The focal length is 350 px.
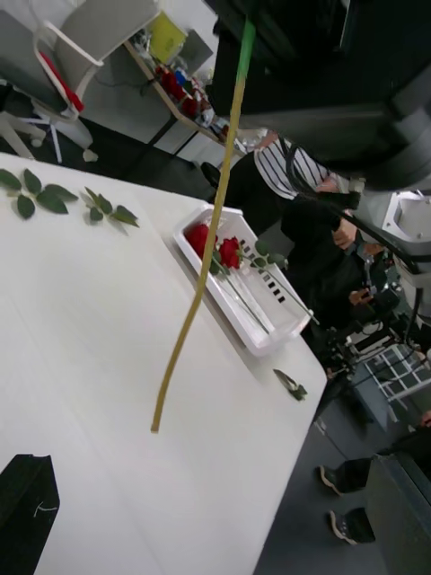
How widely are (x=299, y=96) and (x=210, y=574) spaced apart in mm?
503

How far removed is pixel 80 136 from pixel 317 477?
8.872ft

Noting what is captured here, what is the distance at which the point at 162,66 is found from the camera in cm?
202.0

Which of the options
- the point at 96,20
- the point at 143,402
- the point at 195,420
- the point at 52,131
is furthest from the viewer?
the point at 52,131

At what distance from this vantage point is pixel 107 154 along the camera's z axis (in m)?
2.623

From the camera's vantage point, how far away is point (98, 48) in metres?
1.448

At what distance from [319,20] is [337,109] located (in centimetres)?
3.5

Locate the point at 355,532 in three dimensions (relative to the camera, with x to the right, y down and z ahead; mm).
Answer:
(811, 1403, 1994)

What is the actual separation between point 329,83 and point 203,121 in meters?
2.153

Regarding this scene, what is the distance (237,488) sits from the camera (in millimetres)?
535

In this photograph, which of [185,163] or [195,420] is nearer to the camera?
[195,420]

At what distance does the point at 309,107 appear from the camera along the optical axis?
163 millimetres

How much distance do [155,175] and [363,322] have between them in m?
2.454

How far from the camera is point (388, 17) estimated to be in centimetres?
13.7

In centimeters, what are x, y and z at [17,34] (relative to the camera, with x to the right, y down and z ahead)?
(-82.5, -106.7, 146.7)

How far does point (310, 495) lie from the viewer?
80.54 inches

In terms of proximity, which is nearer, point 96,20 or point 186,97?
point 96,20

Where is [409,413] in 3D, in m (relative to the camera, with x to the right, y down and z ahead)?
(2.654, 1.707, 4.718)

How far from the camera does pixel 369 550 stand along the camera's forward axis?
2174 millimetres

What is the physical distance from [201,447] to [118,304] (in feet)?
0.849

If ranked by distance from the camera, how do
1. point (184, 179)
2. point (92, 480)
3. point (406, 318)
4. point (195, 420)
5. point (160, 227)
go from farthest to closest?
point (184, 179) → point (406, 318) → point (160, 227) → point (195, 420) → point (92, 480)

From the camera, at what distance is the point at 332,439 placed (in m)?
2.714

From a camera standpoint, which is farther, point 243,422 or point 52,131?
point 52,131
